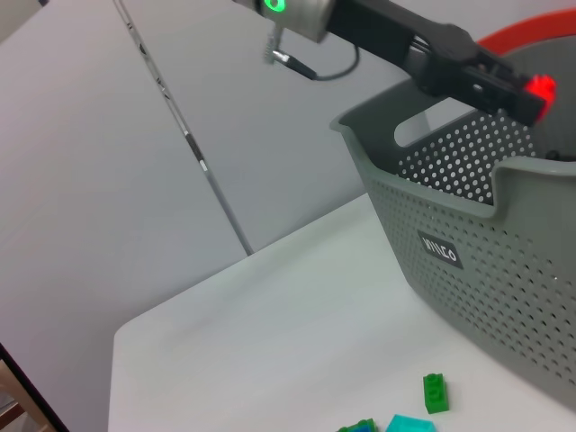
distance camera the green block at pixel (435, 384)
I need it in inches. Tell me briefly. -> The green block at pixel (435, 384) appears at a camera distance of 16.9 in.
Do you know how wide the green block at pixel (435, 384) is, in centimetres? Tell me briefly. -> The green block at pixel (435, 384) has a width of 1.8 cm.
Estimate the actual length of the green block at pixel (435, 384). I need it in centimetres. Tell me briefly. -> At full length, the green block at pixel (435, 384) measures close to 3.1 cm.
